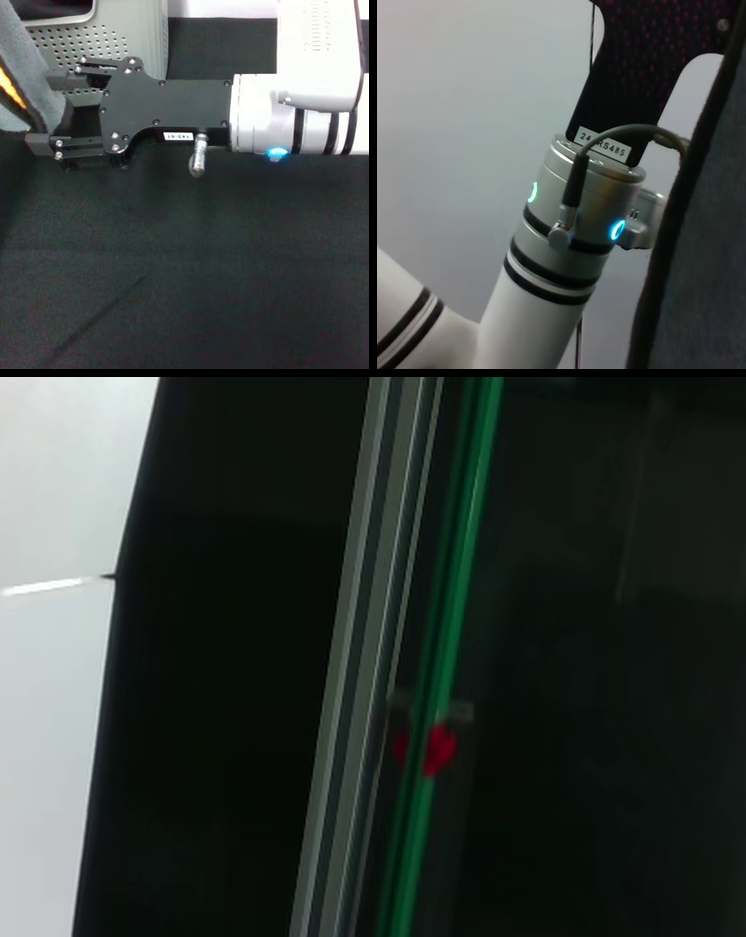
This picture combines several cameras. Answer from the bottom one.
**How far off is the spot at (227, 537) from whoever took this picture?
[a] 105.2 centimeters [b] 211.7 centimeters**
b

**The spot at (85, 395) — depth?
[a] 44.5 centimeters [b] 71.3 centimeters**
b

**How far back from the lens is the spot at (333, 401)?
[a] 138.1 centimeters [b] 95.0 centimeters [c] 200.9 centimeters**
c

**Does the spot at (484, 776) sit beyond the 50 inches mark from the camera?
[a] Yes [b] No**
a

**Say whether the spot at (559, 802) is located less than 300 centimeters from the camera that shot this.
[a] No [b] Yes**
b

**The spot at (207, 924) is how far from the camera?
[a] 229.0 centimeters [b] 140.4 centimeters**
a

